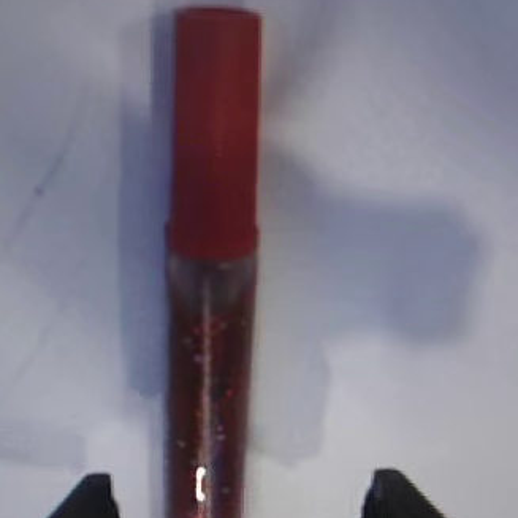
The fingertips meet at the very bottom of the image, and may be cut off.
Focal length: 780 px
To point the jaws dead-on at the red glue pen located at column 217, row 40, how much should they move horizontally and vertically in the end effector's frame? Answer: 0.1 inches left, 2.6 inches up
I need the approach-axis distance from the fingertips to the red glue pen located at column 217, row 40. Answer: 0.3 inches
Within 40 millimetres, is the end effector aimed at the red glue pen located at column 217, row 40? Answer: no
